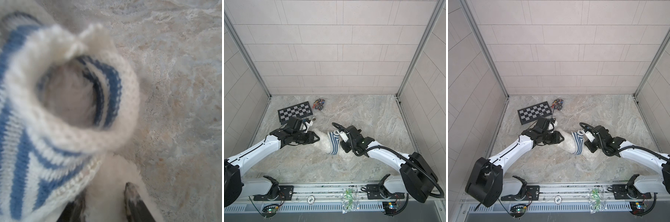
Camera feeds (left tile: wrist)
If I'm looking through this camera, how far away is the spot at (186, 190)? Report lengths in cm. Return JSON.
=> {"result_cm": 16.1}
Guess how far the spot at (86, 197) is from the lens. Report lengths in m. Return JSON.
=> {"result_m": 0.085}
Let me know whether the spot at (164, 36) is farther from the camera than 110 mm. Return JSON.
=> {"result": true}
